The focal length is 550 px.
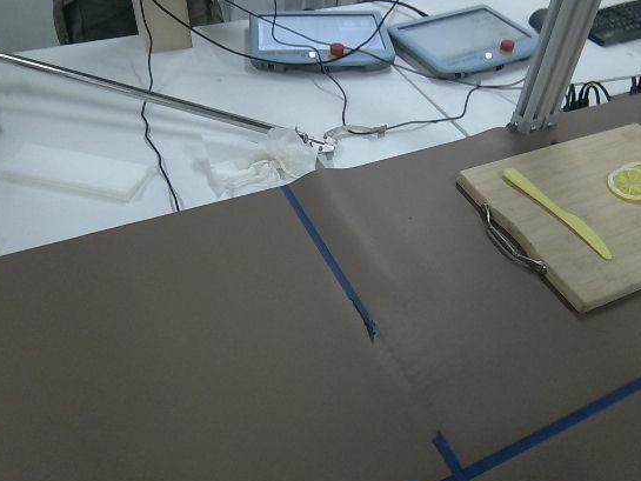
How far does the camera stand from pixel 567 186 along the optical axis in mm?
690

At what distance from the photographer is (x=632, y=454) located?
46.4cm

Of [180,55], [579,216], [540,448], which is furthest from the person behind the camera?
[180,55]

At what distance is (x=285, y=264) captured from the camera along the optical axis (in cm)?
60.5

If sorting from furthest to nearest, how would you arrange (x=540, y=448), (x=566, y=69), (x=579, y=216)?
(x=566, y=69), (x=579, y=216), (x=540, y=448)

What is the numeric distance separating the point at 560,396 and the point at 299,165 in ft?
1.716

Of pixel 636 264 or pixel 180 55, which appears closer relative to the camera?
pixel 636 264

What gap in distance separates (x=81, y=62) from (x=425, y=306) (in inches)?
35.12

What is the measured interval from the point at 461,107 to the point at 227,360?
729 millimetres

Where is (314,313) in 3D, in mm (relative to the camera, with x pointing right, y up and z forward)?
(-6, -74, 559)

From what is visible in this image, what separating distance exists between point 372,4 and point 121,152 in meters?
0.737

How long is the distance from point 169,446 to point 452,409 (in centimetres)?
24.6

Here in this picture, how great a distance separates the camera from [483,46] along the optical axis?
3.813ft

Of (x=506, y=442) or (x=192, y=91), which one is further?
(x=192, y=91)

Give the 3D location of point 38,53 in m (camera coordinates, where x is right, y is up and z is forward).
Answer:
(-0.567, 0.377, 1.120)

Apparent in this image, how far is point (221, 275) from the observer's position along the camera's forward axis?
0.589m

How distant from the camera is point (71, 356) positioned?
0.516 metres

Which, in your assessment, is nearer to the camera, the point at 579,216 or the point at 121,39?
the point at 579,216

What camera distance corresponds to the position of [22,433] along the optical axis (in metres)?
0.463

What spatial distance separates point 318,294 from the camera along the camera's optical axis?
576 millimetres

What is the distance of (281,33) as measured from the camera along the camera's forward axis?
1151 mm

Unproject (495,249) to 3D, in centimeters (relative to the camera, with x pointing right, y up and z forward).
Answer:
(20.4, -1.1, 63.0)

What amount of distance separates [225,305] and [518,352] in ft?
0.974
